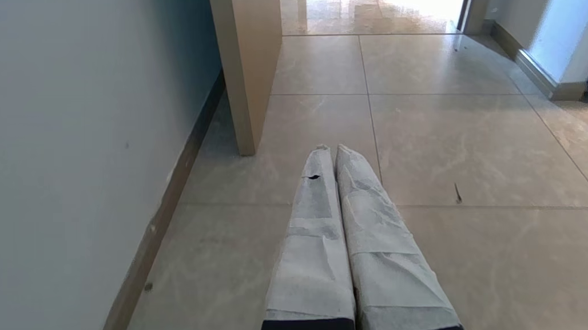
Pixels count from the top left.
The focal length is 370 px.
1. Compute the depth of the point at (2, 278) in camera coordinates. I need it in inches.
19.8 inches
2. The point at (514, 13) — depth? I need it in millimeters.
1698 millimeters
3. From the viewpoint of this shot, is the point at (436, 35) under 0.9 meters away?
no
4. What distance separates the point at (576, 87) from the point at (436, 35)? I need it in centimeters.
74.4 centimeters
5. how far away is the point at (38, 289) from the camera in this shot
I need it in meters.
0.565 meters
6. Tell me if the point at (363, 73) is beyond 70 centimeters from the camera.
yes
